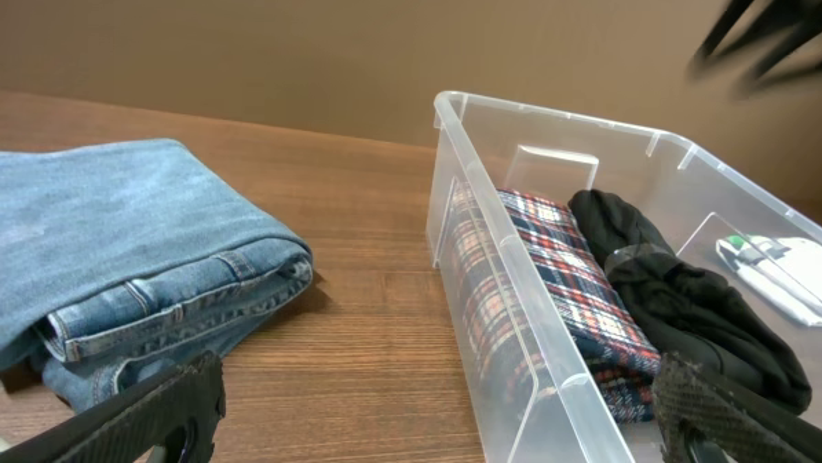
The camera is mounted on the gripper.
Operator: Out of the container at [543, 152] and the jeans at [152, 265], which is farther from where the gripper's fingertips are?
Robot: The container
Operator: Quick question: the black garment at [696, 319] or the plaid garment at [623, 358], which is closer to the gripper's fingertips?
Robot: The plaid garment
